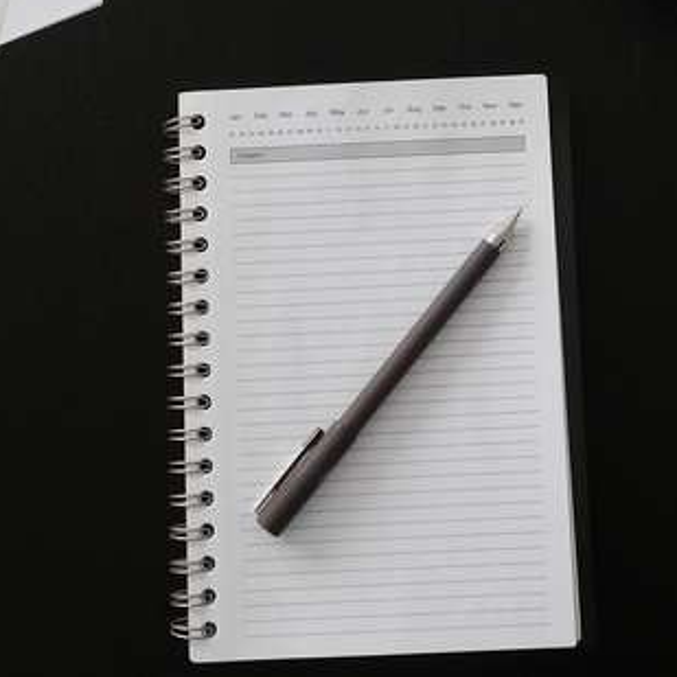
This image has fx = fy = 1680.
Operator: Using depth, how far is the spiral notebook at <314, 338> from the surface at <86, 338>?
Options: 135 millimetres | 354 millimetres | 84 millimetres | 219 millimetres
Robot: 84 millimetres
Operator: Let me know whether the metal spiral coil at <189, 377> is farther from the camera than 800 millimetres.
Options: Yes | No
Robot: No
Operator: Next, the distance between the pen clip at <292, 467> and the metal spiral coil at <189, 377>.
Options: 50 millimetres | 81 millimetres
Robot: 50 millimetres
Operator: What's the as-the-crow-flies distance from the pen barrel at <419, 336> to the pen at <375, 391>?
Options: 14 millimetres | 44 millimetres | 8 millimetres | 25 millimetres
Robot: 25 millimetres
Operator: What's the distance to the pen at <375, 391> from the camera position?
Options: 330 millimetres | 598 millimetres
Robot: 598 millimetres
Operator: How far away from the viewer does the pen clip at <292, 467> sit?
Options: 600 millimetres | 297 millimetres
Robot: 600 millimetres
